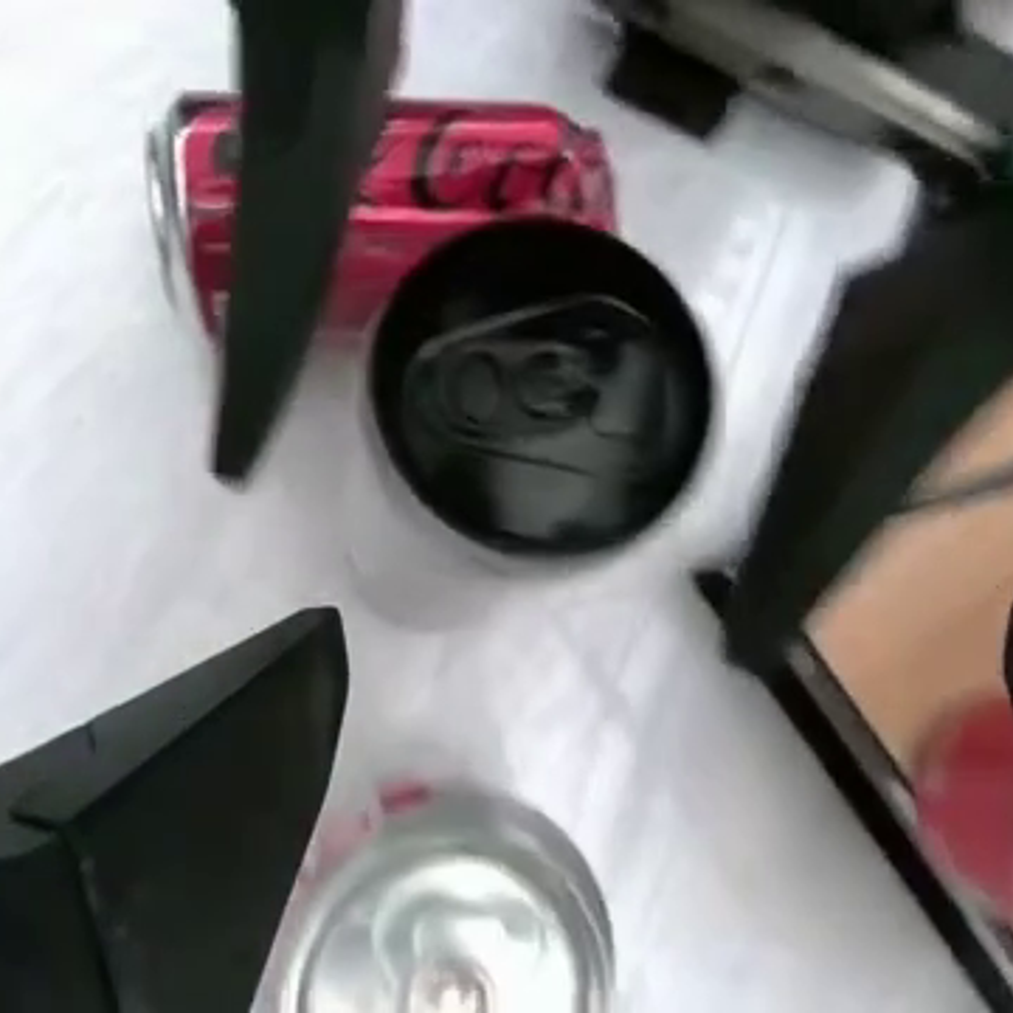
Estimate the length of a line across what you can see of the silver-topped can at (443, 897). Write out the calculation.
Physical size ≈ 4.9 cm
Opposite edges: (310, 897), (600, 897)
Size in pixels = 600 - 310 = 290 px
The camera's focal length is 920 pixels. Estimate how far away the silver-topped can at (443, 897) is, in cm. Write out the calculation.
Distance = focal length · physical size / size in pixels = 920 · 4.9 / 290 = 15.5 cm
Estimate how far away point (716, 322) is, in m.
0.325
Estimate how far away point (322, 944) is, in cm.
14.4
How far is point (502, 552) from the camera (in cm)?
13.0
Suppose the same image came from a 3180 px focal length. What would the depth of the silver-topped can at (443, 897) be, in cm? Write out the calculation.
Distance = focal length · physical size / size in pixels = 3180 · 4.9 / 290 = 53.7 cm
